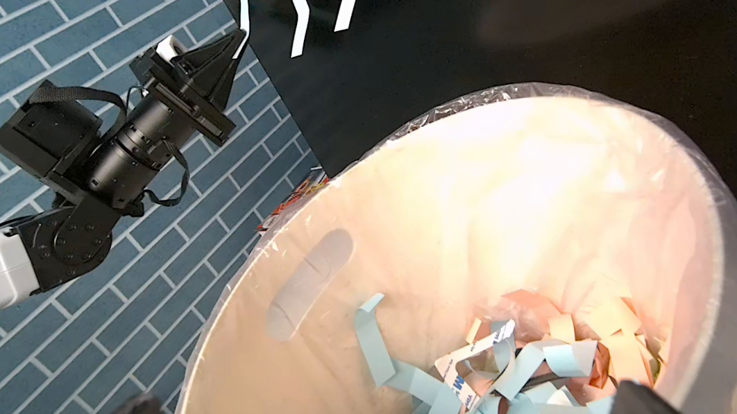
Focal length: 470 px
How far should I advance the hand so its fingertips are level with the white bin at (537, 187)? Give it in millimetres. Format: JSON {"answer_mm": 215}
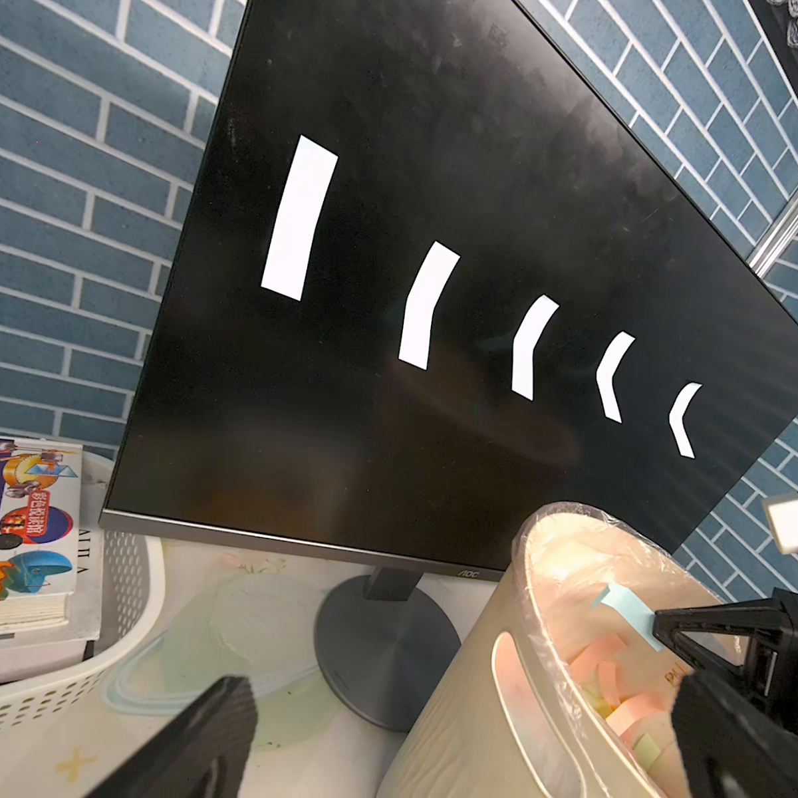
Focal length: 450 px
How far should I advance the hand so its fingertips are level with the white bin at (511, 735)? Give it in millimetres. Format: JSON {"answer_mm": 94}
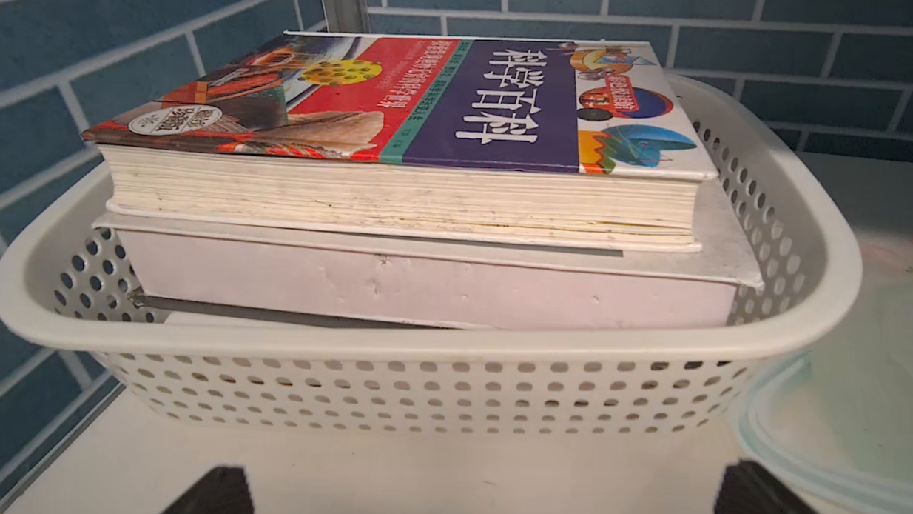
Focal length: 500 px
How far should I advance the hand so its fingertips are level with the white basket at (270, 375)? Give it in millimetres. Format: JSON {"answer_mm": 84}
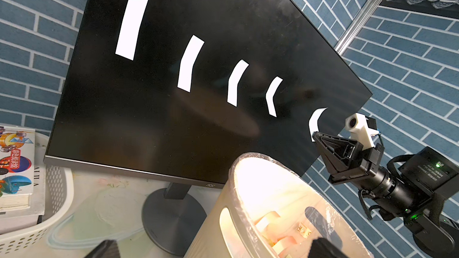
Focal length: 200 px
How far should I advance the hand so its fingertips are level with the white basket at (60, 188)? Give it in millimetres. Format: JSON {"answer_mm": 248}
